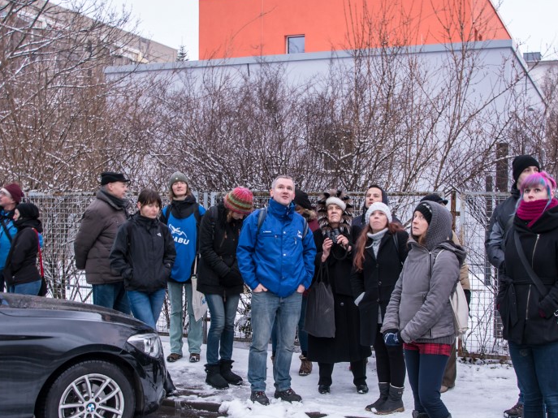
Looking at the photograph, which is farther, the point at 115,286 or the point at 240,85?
the point at 240,85

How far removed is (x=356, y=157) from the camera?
30.6ft

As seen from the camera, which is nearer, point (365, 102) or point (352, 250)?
point (352, 250)

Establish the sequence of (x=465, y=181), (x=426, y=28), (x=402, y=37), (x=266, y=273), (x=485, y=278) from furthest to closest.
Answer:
(x=426, y=28)
(x=402, y=37)
(x=465, y=181)
(x=485, y=278)
(x=266, y=273)

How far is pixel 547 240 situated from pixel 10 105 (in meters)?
10.6

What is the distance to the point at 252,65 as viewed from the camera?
17486mm

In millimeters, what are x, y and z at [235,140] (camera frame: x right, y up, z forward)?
(-636, 1007, 10152)

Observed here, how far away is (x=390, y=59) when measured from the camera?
386 inches

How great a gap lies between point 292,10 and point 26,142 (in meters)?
16.4

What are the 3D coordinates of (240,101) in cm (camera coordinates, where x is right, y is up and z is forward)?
(-62, 176, 1142)

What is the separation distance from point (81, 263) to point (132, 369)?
2376mm

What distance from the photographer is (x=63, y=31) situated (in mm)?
17234

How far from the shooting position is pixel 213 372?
22.7ft

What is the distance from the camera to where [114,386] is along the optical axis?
5.31 metres

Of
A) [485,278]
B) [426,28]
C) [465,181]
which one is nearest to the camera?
[485,278]

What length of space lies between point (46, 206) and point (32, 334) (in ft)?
17.9

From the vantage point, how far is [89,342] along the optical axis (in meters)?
5.21

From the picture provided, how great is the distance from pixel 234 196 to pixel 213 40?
69.4 feet

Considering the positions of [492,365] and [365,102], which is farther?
[365,102]

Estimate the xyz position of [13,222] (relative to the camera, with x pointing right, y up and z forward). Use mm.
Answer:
(-3056, -163, 8121)

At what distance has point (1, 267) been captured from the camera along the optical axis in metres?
8.16

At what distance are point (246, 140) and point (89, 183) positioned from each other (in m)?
3.62

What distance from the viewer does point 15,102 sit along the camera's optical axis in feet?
42.9
